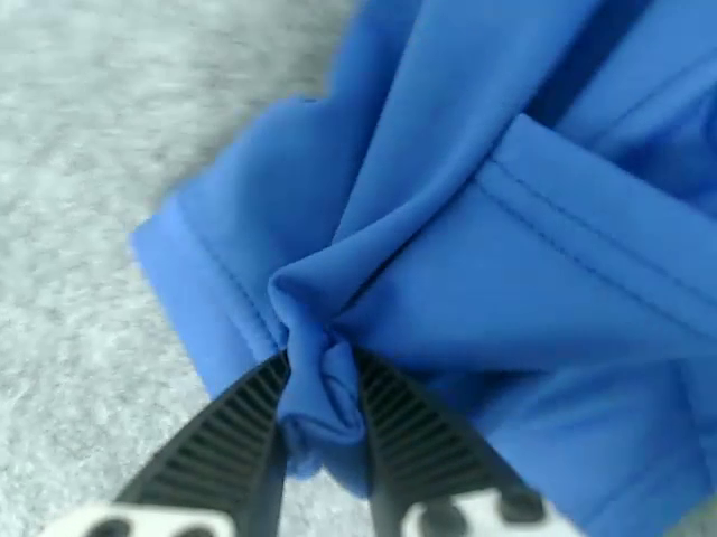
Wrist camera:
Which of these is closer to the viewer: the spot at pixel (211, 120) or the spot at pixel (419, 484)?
the spot at pixel (419, 484)
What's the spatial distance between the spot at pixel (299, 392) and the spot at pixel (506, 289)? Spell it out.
two inches
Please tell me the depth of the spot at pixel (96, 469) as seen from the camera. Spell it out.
eight inches
